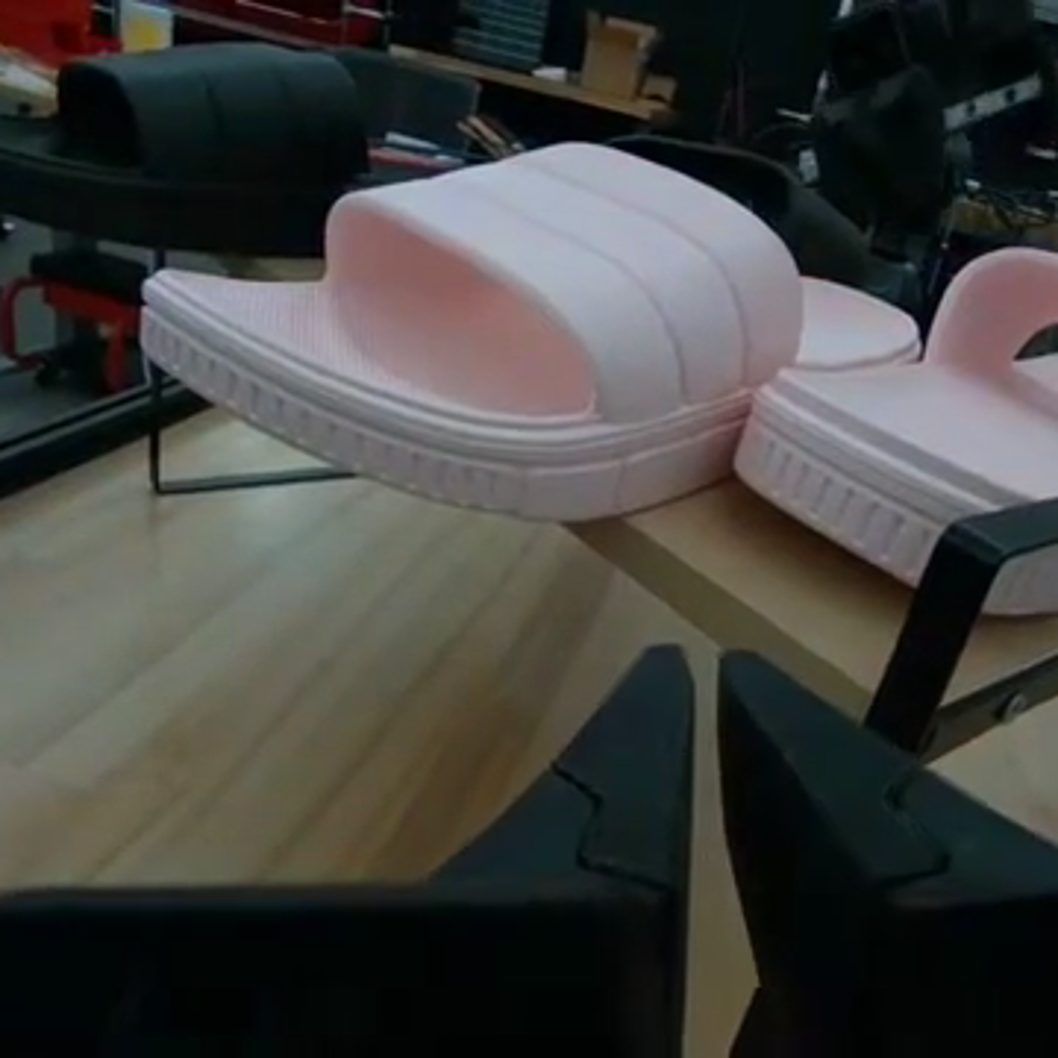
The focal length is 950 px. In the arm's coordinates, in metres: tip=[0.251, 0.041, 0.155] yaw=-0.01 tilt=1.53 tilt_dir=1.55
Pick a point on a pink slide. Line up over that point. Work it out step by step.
Pink slide: pixel (515, 362)
Going straight down, the gripper lands: below the image
Gap right in the image ≈ -0.035 m
Gap up in the image ≈ 0.101 m
Image right, in the arm's axes = (cos(yaw), sin(yaw)) = (cos(-0.01), sin(-0.01)) = (1.000, -0.010)
Image up, in the arm's axes = (-sin(yaw), cos(yaw)) = (0.010, 1.000)
Move = gap right × image right + gap up × image up = -0.035 × (1.000, -0.010) + 0.101 × (0.010, 1.000) = (-0.034, 0.101) m
Goal = tip + move = (0.251, 0.041) + (-0.034, 0.101) = (0.217, 0.142) m
Length of the move = √((-0.034)² + 0.101²) = 0.107 m
Already lined up (within 0.02 m)? 0.107 ≥ 0.02, so no
